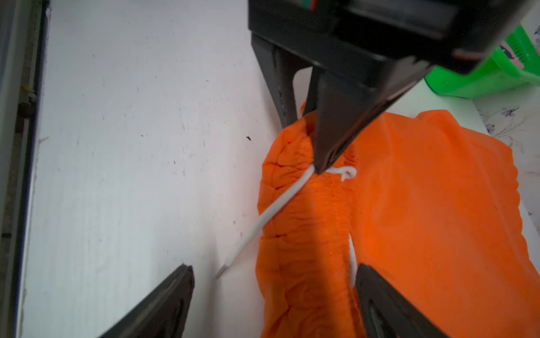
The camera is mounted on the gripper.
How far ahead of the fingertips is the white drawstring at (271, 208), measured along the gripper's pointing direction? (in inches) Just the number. 1.3
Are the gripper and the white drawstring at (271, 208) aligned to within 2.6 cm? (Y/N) Y
